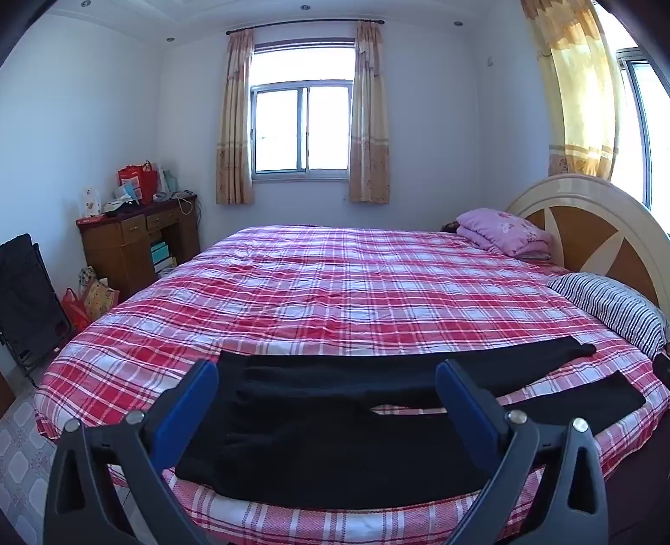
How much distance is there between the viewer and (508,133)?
5.107ft

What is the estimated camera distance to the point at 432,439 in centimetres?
29.2

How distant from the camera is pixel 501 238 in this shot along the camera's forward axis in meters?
1.186

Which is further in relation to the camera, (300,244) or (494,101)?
(494,101)

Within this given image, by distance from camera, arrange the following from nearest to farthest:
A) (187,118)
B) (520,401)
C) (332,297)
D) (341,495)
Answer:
(341,495) < (520,401) < (332,297) < (187,118)

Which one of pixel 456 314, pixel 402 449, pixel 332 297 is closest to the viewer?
pixel 402 449

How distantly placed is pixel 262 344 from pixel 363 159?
2015 millimetres

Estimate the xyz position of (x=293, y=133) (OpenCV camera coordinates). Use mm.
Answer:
(-388, -1360, 2274)

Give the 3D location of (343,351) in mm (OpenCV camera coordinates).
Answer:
(18, 155, 498)

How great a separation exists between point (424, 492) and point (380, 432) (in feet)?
0.363

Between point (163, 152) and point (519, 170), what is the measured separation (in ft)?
11.090

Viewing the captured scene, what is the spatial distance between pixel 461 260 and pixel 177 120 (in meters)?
2.935

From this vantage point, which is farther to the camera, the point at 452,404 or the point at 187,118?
the point at 187,118

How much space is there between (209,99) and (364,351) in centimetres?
283.2

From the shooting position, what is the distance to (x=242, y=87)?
194.6cm

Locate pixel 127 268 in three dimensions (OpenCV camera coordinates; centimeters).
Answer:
(-148.4, -5.2, 145.2)

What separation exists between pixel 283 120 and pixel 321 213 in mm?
1025

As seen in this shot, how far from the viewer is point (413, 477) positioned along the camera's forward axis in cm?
24.1

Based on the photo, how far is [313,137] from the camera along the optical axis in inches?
89.94

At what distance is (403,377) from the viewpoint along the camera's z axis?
42.0 centimetres

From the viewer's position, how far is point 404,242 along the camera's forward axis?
1.358 meters

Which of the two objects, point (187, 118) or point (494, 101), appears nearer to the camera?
point (494, 101)

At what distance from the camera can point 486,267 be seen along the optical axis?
1007 millimetres
